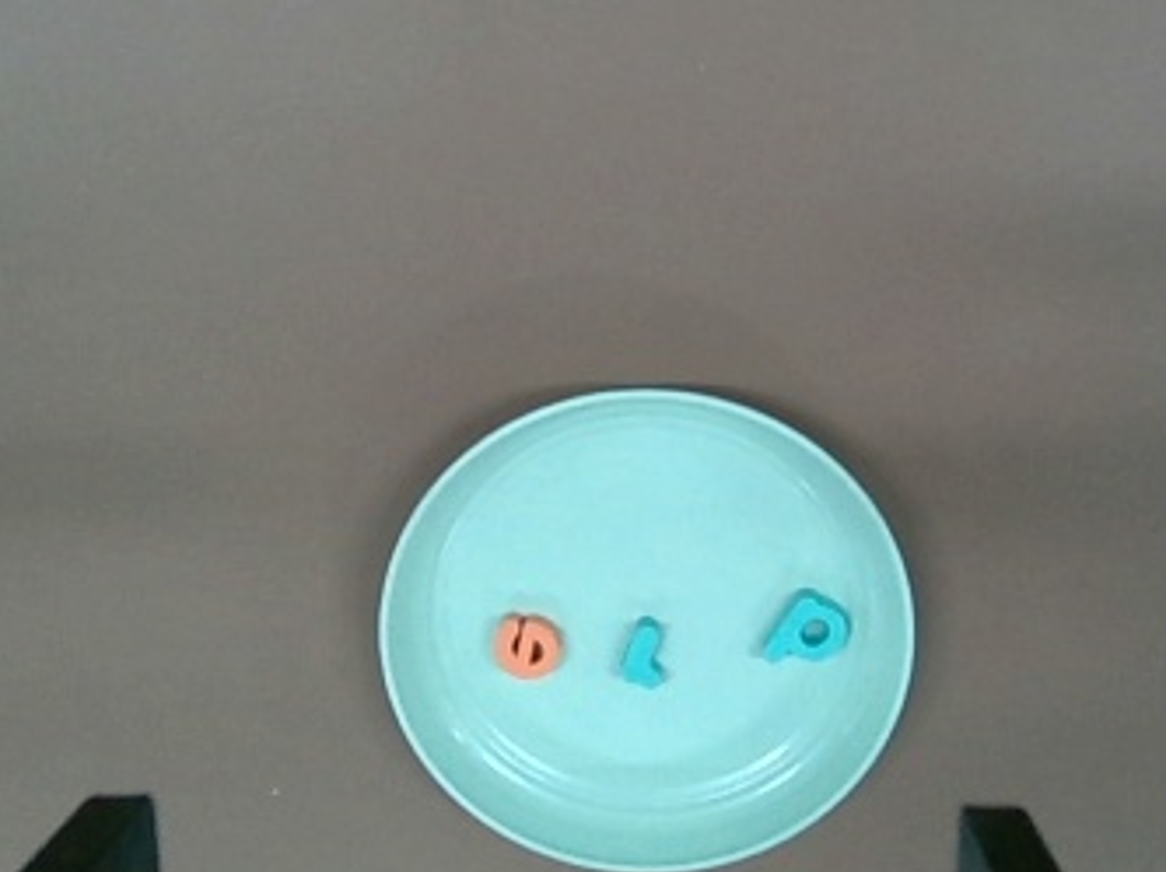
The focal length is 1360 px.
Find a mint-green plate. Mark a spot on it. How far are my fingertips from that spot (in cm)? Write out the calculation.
Where the fingertips would meet: at (570, 835), depth ≈ 16.4 cm
Mint-green plate: at (677, 509), depth ≈ 50.8 cm
Ahead = object depth - fingertip depth = 50.8 - 16.4 = 34.4 cm
Right of the fingertips ≈ 1.7 cm
Down from the fingertips ≈ 0.3 cm
Straight-line distance = √(ahead² + right² + down²) = √(34.4² + 1.7² + 0.3²) = 34.4 cm
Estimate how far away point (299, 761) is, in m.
0.54
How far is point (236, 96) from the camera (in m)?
0.47
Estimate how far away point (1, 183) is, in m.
0.48
